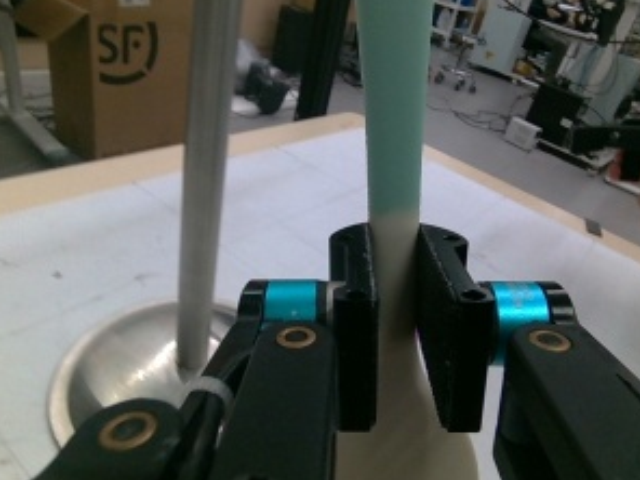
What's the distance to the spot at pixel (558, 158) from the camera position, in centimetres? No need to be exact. 308 cm
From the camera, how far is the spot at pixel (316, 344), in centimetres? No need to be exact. 7 cm
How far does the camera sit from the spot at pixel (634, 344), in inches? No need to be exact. 16 in
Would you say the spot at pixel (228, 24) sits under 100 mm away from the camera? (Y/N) N
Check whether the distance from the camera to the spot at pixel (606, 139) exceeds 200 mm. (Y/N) Y
